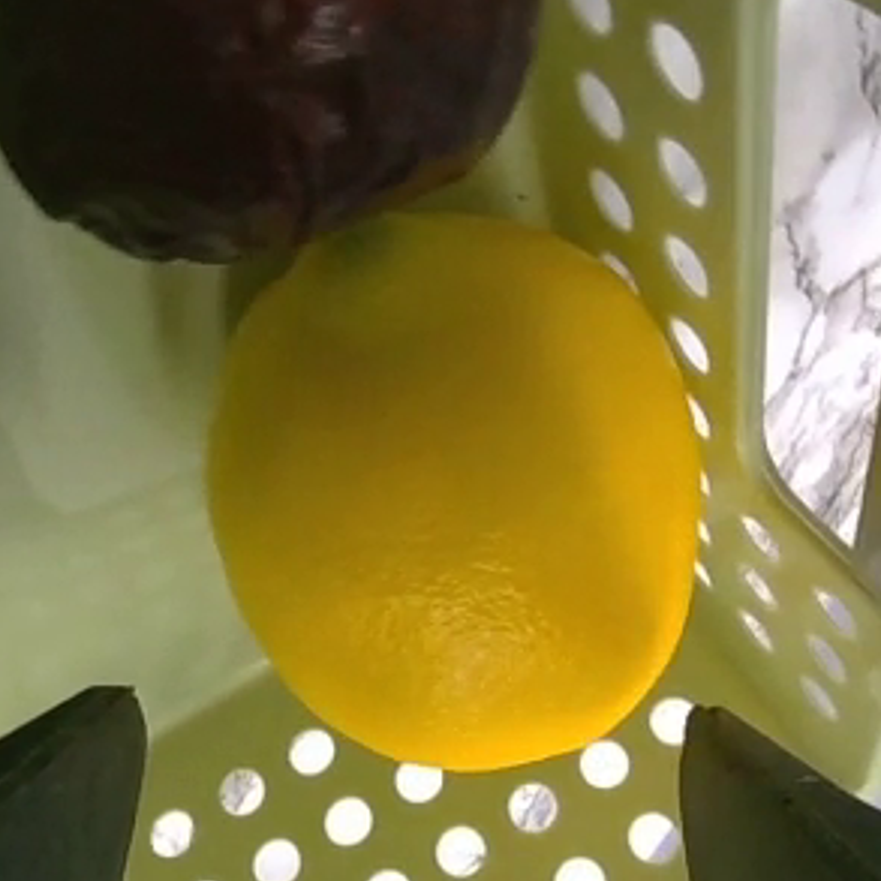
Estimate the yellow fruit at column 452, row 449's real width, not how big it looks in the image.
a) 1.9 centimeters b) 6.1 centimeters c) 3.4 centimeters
b

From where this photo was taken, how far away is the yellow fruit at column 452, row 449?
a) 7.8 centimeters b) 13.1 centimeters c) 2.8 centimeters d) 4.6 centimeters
b

